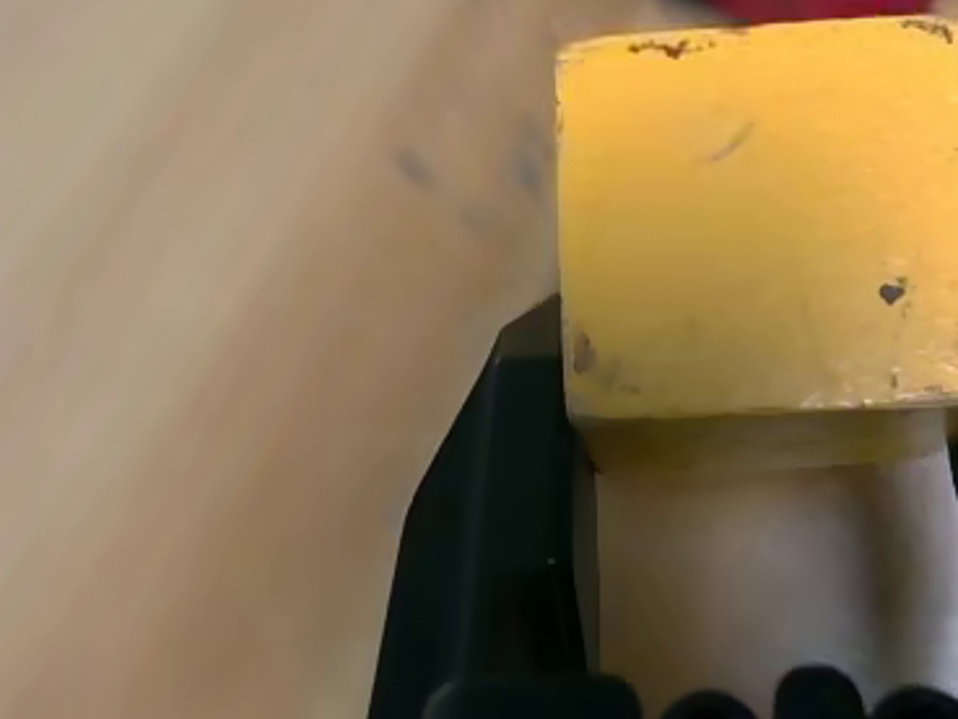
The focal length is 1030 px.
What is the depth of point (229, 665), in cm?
13.9
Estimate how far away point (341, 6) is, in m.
0.180
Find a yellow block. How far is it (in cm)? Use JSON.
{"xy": [777, 224], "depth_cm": 9.7}
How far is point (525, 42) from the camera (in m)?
0.175
